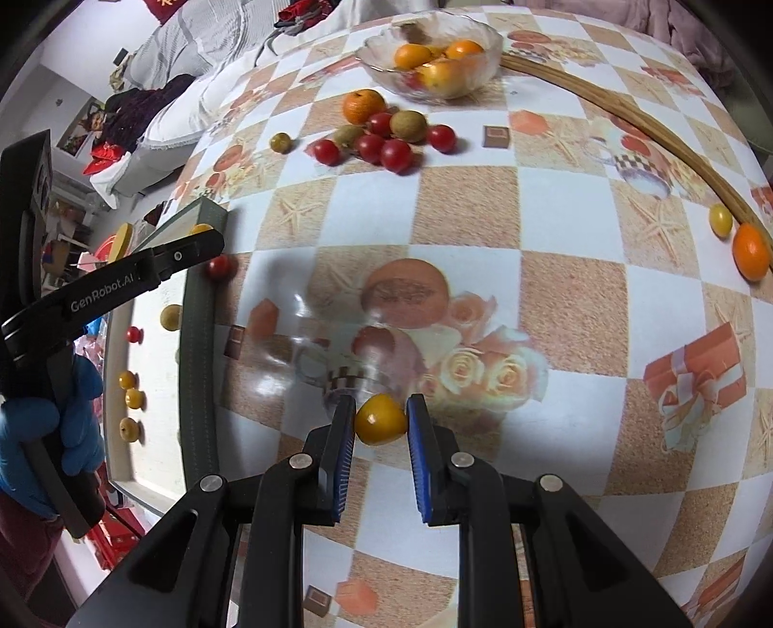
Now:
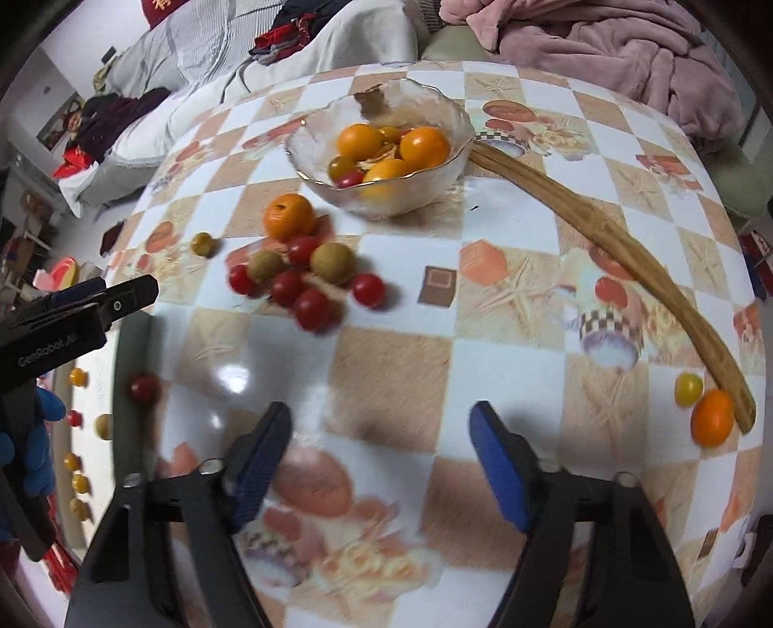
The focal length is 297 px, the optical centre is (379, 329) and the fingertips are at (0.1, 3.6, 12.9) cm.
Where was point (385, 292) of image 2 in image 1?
[455, 140]
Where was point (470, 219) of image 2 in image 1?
[512, 99]
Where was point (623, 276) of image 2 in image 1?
[643, 137]
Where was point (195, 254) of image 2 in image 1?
[274, 152]
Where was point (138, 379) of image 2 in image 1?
[214, 259]
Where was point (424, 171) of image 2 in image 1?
[472, 56]
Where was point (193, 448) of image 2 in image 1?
[274, 301]
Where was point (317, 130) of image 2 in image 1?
[376, 49]
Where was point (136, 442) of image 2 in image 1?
[208, 319]
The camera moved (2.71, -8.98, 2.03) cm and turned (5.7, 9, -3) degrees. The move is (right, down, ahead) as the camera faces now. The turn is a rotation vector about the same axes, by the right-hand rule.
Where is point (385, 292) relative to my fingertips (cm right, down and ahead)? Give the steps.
In image 1: (455, 140)
Lens distortion: too large to triangulate
Depth by eye ≈ 16.6 cm
Right of the camera = (x − centre x) × depth / focal length = (385 − 379) × 16.6 / 297 = 0.3 cm
Down from the camera = (y − centre y) × depth / focal length = (292 − 329) × 16.6 / 297 = -2.1 cm
From the fingertips = (right, down, depth) − fingertips = (0.3, -2.1, 16.6) − (0.1, 3.6, 12.9) = (0.2, -5.7, 3.7) cm
If I closed now, would that point be between the fingertips? no
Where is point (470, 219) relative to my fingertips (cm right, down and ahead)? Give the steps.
In image 1: (512, 99)
Lens distortion: too large to triangulate
Depth by eye ≈ 18.0 cm
Right of the camera ≈ 6.0 cm
Down from the camera ≈ -7.3 cm
From the fingertips = (right, down, depth) − fingertips = (6.0, -7.3, 18.0) − (0.1, 3.6, 12.9) = (5.9, -10.9, 5.1) cm
If I closed now, would that point be between the fingertips? no
